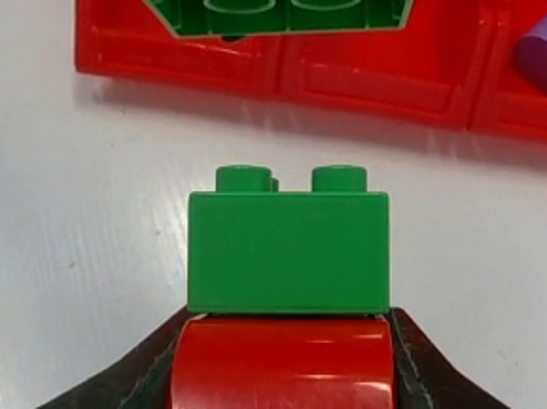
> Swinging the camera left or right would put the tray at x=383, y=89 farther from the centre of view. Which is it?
left
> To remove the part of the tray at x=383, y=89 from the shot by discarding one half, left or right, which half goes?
right
